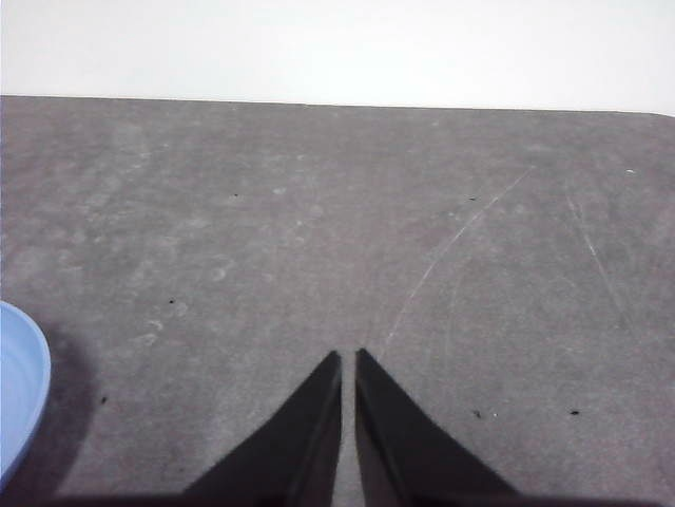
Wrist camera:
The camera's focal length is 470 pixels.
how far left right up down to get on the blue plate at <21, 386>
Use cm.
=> 16.7 left; 8.1 down
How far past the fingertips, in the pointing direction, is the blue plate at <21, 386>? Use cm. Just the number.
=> 10.0
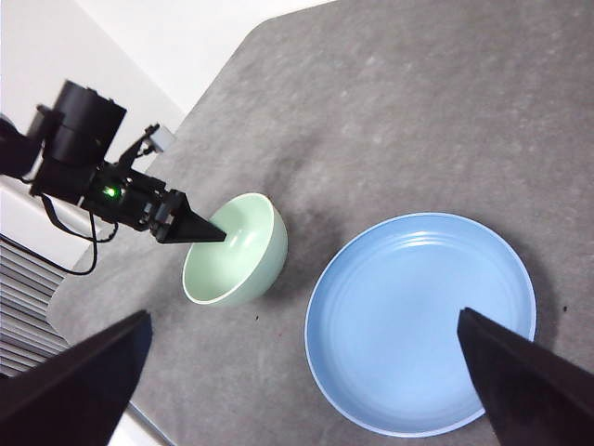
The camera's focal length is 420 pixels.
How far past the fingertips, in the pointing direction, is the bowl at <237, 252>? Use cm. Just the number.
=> 36.3
